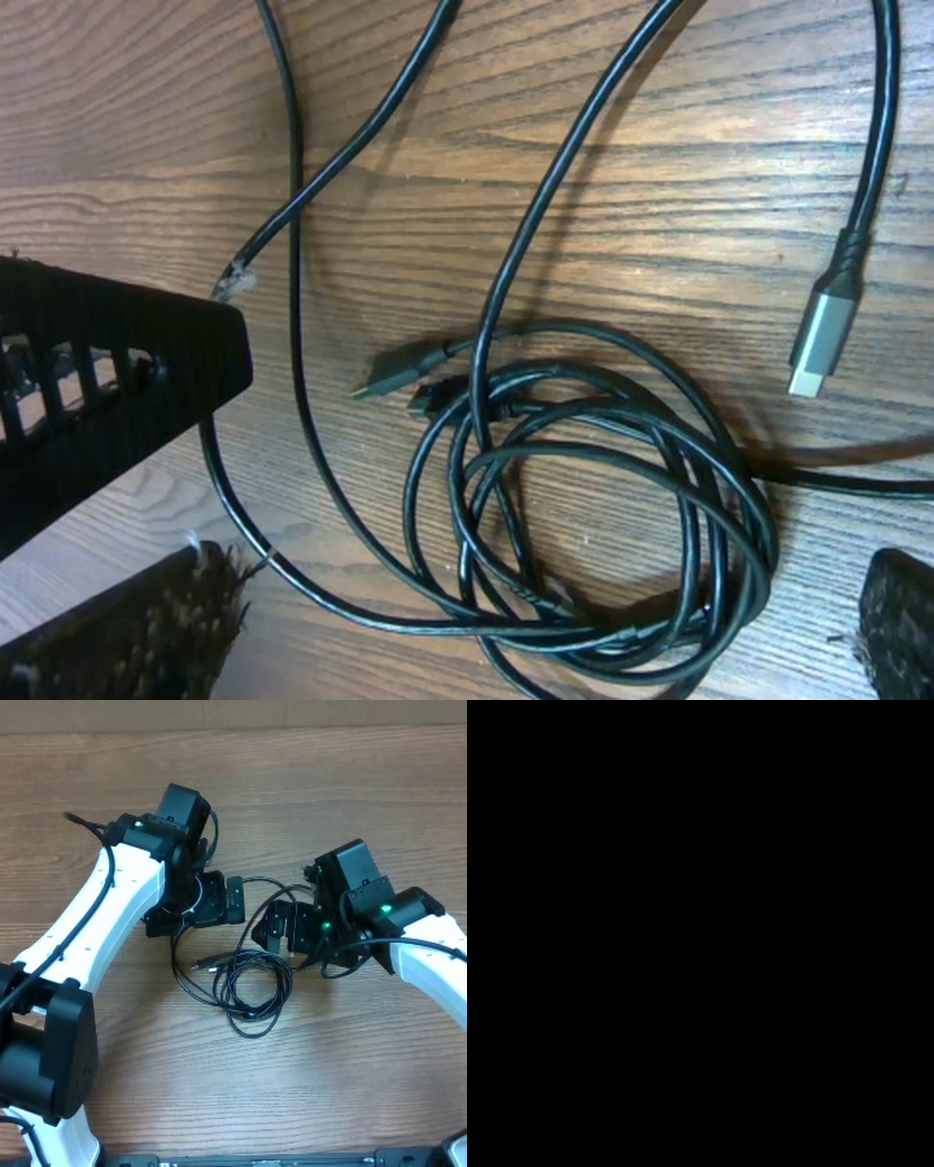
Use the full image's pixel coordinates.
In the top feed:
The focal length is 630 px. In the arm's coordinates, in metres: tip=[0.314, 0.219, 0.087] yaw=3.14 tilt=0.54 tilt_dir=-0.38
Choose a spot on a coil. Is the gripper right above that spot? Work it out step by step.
Coil: at (741, 555)
Going straight down, the gripper lands at: (725, 405)
Gap right in the picture ≈ 0.008 m
Gap up in the picture ≈ -0.040 m
Picture right, in the arm's axes = (cos(yaw), sin(yaw)) = (cos(3.14), sin(3.14)) = (-1.000, 0.002)
Picture up, in the arm's axes = (-sin(yaw), cos(yaw)) = (-0.002, -1.000)
Move = gap right × picture right + gap up × picture up = 0.008 × (-1.000, 0.002) + (-0.040) × (-0.002, -1.000) = (-0.008, 0.040) m
Goal = tip + move = (0.314, 0.219) + (-0.008, 0.040) = (0.306, 0.259) m
Distance to move = √((-0.008)² + 0.040²) = 0.041 m
Lined up (within 0.02 m)? 0.041 ≥ 0.02, so no
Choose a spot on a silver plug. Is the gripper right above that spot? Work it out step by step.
Silver plug: at (822, 337)
Going straight down, the gripper lands at: (725, 405)
Gap right in the picture ≈ 0.023 m
Gap up in the picture ≈ 0.023 m
Picture right, in the arm's axes = (cos(yaw), sin(yaw)) = (cos(3.14), sin(3.14)) = (-1.000, 0.002)
Picture up, in the arm's axes = (-sin(yaw), cos(yaw)) = (-0.002, -1.000)
Move = gap right × picture right + gap up × picture up = 0.023 × (-1.000, 0.002) + 0.023 × (-0.002, -1.000) = (-0.023, -0.023) m
Goal = tip + move = (0.314, 0.219) + (-0.023, -0.023) = (0.291, 0.196) m
Distance to move = √((-0.023)² + (-0.023)²) = 0.033 m
Lined up (within 0.02 m)? 0.033 ≥ 0.02, so no
